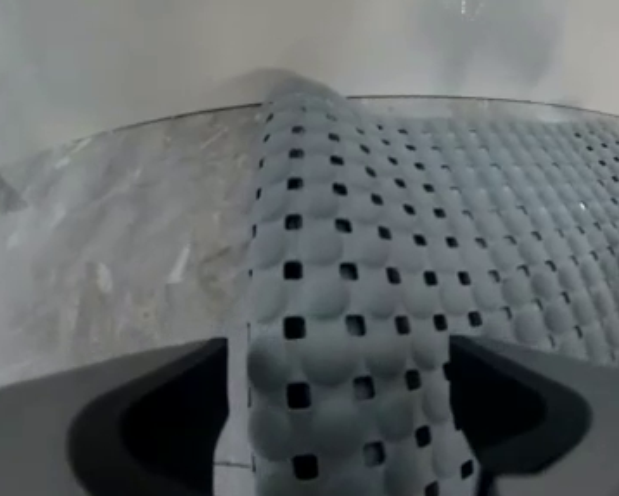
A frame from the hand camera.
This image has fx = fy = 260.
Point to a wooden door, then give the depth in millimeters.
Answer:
Not in frame.
distance from camera to the mat @ <490, 222>?
Answer:
Around 131 millimeters.
